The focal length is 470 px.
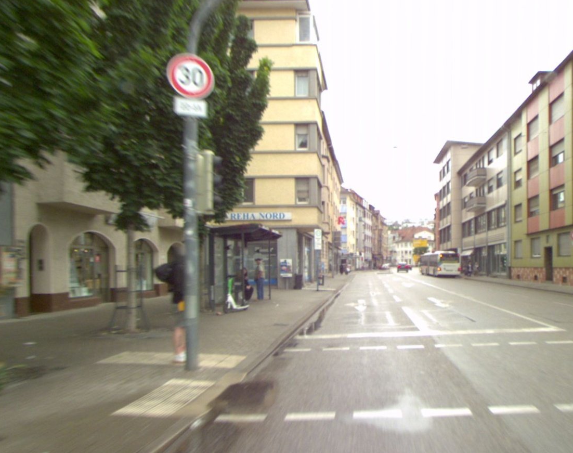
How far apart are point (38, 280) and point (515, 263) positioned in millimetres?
35516

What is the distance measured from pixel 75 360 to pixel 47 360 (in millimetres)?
455

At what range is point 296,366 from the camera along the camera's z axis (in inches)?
312

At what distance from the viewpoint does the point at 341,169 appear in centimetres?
6555

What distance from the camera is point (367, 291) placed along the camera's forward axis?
26.9 meters

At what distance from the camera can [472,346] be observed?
859cm

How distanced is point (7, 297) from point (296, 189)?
2333 cm

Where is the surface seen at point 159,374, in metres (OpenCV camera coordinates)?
(-1.82, 2.26, 7.40)

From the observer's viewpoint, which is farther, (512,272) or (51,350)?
(512,272)

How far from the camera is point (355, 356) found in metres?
8.49

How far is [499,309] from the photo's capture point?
1434 cm

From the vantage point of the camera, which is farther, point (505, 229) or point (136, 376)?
point (505, 229)

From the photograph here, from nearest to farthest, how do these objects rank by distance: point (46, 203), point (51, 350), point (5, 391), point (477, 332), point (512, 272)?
point (5, 391)
point (51, 350)
point (477, 332)
point (46, 203)
point (512, 272)

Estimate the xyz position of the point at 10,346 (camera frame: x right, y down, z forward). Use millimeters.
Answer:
(-5069, 2324, 9819)

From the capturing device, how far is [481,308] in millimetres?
14941

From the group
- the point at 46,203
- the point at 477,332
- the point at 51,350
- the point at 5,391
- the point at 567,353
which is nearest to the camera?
the point at 5,391

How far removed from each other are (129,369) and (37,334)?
4.58 metres

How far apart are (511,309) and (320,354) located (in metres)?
8.76

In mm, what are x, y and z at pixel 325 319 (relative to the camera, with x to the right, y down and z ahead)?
(1348, 2944, 14758)

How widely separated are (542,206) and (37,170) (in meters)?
32.4

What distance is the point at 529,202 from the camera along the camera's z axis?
34371 millimetres

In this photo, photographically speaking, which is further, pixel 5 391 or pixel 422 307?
pixel 422 307

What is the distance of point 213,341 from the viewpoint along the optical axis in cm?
1008
